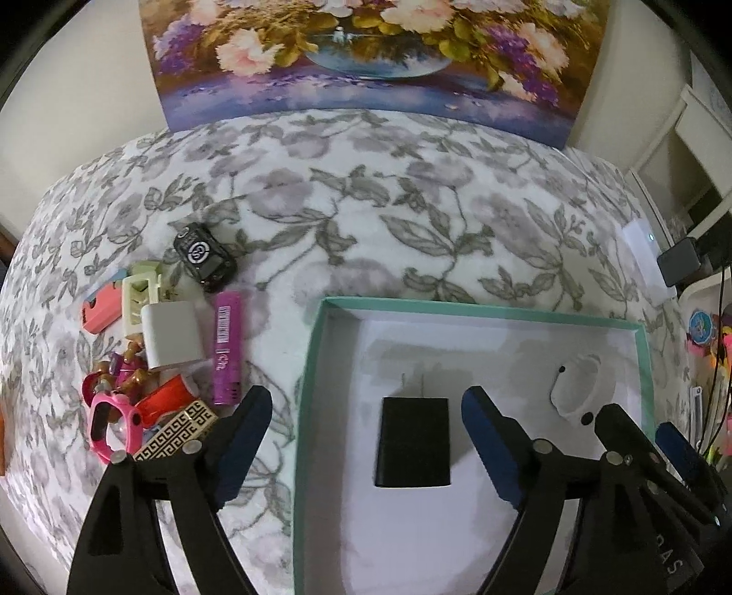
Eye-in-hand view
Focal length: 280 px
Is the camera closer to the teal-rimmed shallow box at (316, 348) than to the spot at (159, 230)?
Yes

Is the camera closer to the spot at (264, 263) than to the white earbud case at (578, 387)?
No

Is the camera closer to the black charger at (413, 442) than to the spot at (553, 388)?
Yes

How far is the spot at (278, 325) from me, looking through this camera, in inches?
7.4 inches

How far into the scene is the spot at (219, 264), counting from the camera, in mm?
183 millimeters

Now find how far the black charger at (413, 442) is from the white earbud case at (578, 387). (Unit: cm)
12.3 centimeters

